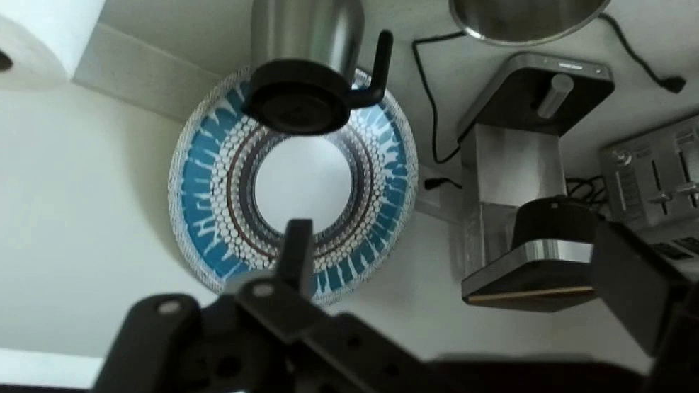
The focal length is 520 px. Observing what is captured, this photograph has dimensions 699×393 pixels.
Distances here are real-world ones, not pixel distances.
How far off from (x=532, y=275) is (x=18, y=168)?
26.36 inches

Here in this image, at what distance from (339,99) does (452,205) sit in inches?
23.49

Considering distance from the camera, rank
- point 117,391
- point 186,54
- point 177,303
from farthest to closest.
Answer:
point 186,54
point 177,303
point 117,391

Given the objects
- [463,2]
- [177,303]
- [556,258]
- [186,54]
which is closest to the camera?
[177,303]

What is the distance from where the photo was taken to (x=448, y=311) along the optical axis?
1079 millimetres

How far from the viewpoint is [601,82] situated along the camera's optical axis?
2.506 feet

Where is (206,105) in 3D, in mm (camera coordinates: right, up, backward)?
(-198, 126, -717)

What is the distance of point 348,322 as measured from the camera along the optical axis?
0.317 feet

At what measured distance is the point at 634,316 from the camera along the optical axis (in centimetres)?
13.7

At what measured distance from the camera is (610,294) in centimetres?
14.9

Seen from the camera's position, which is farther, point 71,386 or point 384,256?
point 384,256

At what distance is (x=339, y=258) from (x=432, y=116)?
30.5cm

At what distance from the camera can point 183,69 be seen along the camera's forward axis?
81.5cm

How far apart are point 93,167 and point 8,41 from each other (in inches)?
14.87

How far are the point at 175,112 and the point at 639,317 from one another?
0.756 metres

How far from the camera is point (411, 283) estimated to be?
103.2cm

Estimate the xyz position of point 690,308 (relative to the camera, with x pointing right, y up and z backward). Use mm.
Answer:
(70, -23, -107)

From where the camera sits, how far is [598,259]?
0.514 ft

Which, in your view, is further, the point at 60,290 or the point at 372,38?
the point at 372,38

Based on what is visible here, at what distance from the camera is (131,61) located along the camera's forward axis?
0.766 m

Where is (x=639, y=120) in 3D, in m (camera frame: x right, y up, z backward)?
(0.507, 0.134, -0.903)

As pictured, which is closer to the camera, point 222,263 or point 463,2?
point 463,2

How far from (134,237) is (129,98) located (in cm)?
20.3
